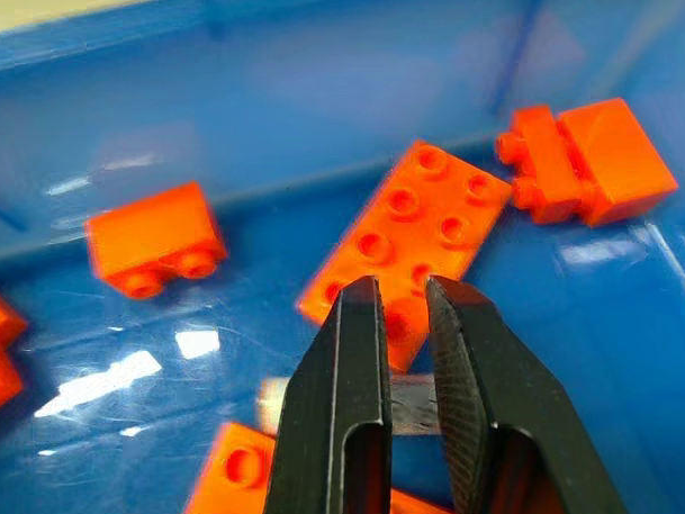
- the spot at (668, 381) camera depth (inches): 5
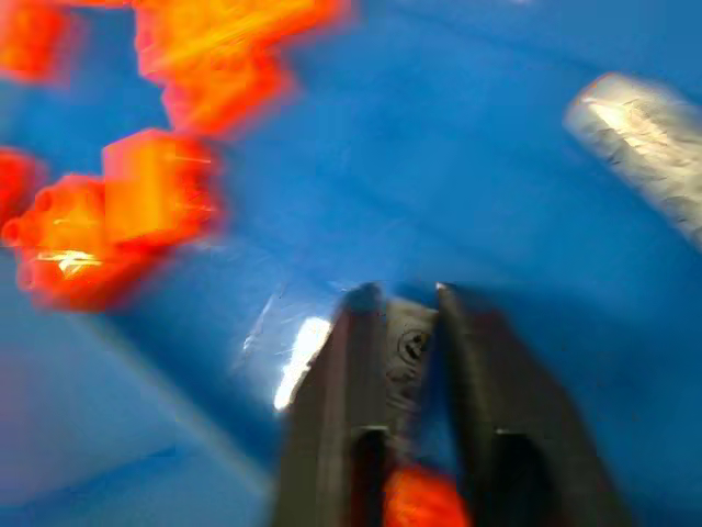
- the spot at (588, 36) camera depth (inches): 4
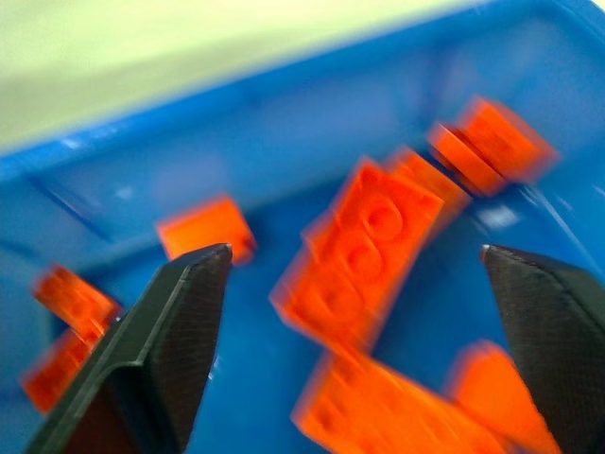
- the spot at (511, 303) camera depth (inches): 3
